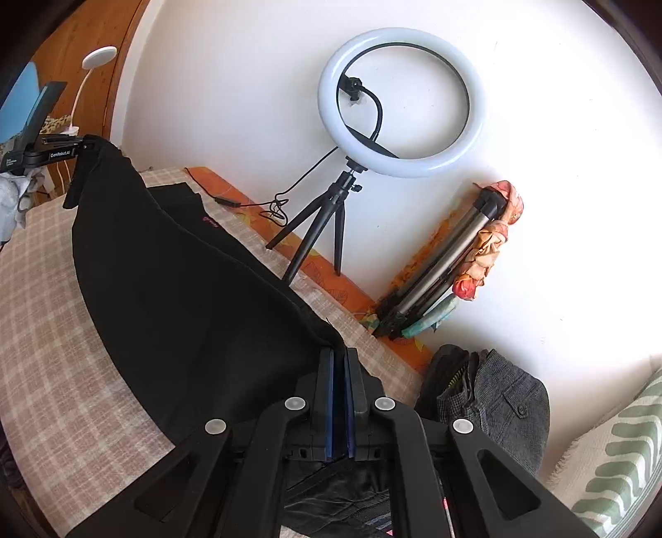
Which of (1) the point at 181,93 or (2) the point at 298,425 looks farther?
(1) the point at 181,93

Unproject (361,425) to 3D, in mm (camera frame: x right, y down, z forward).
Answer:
(9, 43, 70)

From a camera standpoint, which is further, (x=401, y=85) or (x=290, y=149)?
(x=290, y=149)

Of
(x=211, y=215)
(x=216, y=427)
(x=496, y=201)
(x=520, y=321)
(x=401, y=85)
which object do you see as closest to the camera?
(x=216, y=427)

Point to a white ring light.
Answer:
(399, 102)

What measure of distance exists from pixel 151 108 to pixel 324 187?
1046 mm

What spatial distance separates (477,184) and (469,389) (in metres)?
0.29

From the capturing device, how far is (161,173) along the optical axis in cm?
50.6

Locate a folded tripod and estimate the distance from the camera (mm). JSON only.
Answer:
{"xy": [447, 265], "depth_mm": 334}

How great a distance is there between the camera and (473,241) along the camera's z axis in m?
0.31

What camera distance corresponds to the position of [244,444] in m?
0.06

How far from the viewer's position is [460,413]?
0.24m

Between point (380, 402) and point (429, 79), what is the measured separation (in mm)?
441

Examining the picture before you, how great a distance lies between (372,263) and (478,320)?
225mm

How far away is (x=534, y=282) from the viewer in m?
0.33

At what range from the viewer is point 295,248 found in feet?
1.70

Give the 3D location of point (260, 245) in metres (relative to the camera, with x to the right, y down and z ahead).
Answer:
(-0.136, -0.077, 0.455)

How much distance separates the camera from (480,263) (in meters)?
0.31

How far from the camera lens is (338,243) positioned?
0.45 metres

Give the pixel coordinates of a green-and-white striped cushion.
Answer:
(621, 455)
